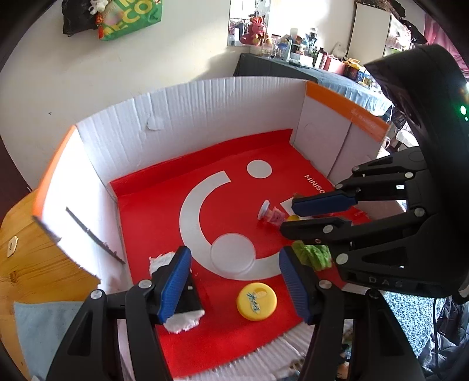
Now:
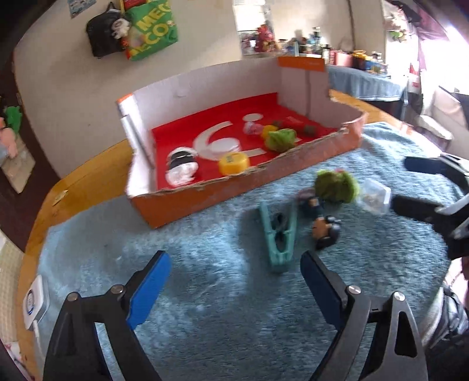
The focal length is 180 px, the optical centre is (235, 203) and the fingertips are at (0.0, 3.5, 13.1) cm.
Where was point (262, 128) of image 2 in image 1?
[284, 219]
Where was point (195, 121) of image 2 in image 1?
[177, 170]
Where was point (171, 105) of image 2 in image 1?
[139, 144]
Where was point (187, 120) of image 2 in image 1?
[165, 168]
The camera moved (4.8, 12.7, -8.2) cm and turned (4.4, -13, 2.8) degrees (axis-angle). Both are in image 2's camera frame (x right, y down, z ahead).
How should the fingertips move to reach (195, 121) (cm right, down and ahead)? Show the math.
In image 1: (177, 170)
Lens distortion: too large to triangulate
Depth ≈ 29.5 cm
Right of the camera ≈ -7.2 cm
Down from the camera ≈ -14.8 cm
Offset = (right, down, depth) - fingertips = (-7.2, -14.8, 29.5) - (0.0, 3.5, 13.1) = (-7.2, -18.3, 16.4) cm
If I closed now, would that point be between the fingertips? no
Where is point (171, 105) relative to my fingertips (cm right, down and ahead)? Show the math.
In image 1: (139, 144)
Lens distortion: too large to triangulate
Depth ≈ 26.4 cm
Right of the camera ≈ -11.1 cm
Down from the camera ≈ -16.9 cm
Offset = (right, down, depth) - fingertips = (-11.1, -16.9, 26.4) - (0.0, 3.5, 13.1) = (-11.1, -20.4, 13.3) cm
If I closed now, would that point be between the fingertips? no
